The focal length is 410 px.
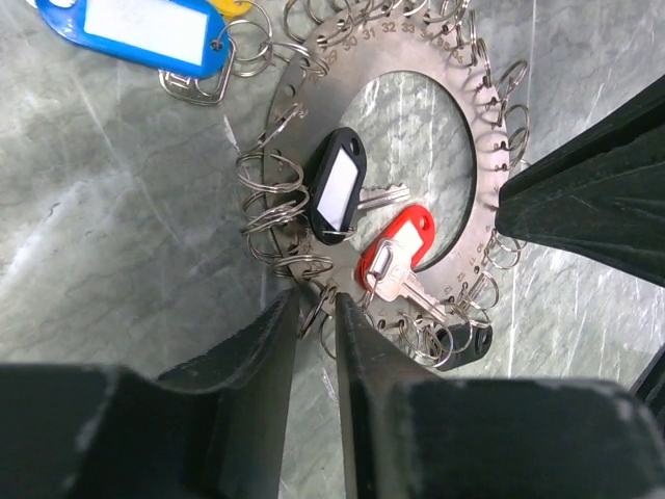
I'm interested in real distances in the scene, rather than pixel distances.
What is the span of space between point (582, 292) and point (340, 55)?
241mm

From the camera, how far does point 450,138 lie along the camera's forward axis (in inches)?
7.52

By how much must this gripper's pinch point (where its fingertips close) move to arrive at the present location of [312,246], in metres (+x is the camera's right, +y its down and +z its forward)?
(-0.001, -0.020, 0.006)

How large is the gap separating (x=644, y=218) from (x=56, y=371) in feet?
0.502

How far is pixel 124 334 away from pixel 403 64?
0.147 meters

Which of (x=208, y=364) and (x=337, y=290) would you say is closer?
(x=208, y=364)

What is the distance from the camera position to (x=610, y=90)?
10.69 inches

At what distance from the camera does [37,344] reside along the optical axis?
11.1 cm

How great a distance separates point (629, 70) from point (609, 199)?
8.92 inches

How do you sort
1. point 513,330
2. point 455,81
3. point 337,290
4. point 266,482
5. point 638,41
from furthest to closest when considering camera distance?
point 638,41
point 513,330
point 455,81
point 337,290
point 266,482

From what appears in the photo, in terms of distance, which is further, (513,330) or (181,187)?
(513,330)

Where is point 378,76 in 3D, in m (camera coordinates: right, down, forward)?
(0.019, -0.071, 0.163)

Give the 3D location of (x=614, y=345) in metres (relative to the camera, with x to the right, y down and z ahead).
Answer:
(0.230, 0.076, 0.326)

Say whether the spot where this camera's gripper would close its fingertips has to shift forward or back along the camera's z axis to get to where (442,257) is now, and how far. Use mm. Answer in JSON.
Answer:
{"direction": "forward", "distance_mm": 48}

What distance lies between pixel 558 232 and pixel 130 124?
5.68 inches

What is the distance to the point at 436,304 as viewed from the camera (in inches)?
7.74

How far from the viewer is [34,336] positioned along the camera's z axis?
0.361 feet

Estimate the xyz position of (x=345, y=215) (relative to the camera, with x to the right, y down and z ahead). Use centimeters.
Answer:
(0.5, -1.3, 14.7)

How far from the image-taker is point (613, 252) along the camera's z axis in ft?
0.450

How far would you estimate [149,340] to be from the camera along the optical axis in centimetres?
12.7

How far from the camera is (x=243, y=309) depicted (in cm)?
14.3

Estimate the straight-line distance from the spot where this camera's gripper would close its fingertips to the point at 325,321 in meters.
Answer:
0.018

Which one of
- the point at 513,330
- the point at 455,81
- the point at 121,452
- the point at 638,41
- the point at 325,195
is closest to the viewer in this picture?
the point at 121,452

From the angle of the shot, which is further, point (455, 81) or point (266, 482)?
point (455, 81)

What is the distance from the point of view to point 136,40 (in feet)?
0.365

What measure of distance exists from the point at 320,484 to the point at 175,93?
0.162 m

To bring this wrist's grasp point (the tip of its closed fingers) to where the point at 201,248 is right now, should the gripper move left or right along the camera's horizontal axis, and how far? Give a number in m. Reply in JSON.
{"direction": "left", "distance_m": 0.037}
